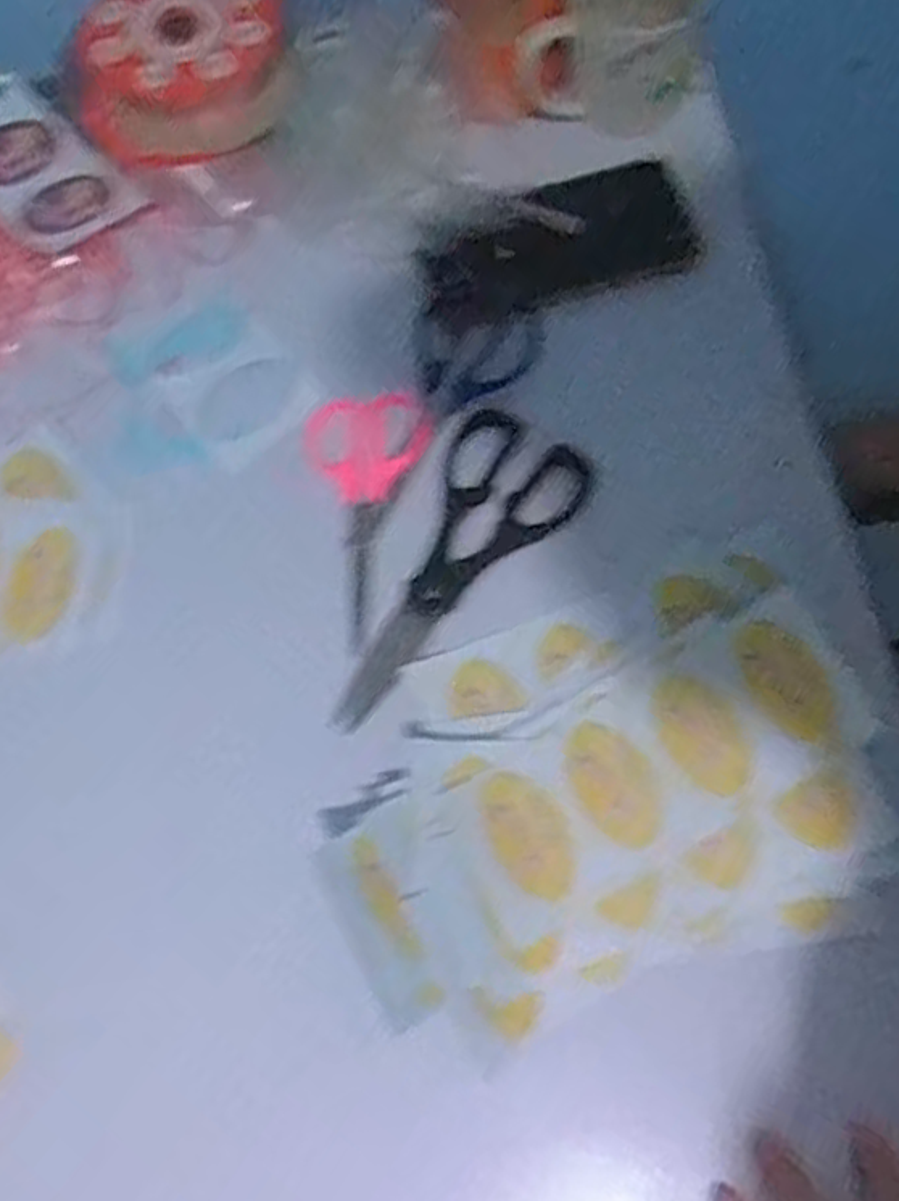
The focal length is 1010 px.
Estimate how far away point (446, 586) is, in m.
0.53
